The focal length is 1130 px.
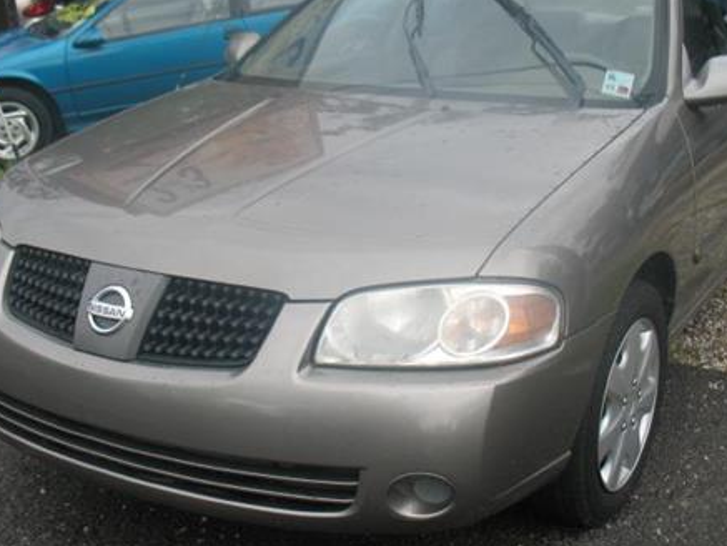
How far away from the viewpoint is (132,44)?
829cm

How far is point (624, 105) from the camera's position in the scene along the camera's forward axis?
342cm

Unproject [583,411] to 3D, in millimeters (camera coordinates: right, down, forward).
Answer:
(535, 338, 2755)

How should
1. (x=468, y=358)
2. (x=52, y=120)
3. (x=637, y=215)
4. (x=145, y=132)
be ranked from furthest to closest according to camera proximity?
(x=52, y=120)
(x=145, y=132)
(x=637, y=215)
(x=468, y=358)

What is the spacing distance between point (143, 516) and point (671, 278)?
1.71 m

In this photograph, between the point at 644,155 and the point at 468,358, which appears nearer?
the point at 468,358

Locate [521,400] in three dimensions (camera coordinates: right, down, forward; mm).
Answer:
(354, 285, 2534)

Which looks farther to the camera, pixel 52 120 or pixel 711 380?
pixel 52 120

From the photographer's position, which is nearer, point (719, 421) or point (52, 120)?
point (719, 421)

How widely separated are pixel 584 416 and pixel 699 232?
1.03 m

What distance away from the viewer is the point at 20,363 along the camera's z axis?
282cm

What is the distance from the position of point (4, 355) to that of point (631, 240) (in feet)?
5.39

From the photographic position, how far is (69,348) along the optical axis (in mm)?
2747

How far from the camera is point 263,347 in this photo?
2527 mm

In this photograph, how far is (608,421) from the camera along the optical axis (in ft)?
9.91

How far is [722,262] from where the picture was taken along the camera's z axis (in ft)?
12.9

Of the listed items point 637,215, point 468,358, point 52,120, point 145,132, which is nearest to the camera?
point 468,358

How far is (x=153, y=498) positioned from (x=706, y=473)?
5.55ft

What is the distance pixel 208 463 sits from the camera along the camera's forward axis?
262cm

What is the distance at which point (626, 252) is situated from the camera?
9.55 feet

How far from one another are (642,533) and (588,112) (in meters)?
1.23

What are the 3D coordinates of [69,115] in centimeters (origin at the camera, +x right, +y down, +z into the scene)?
(-219, -117, 833)

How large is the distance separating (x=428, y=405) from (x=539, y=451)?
0.36 m
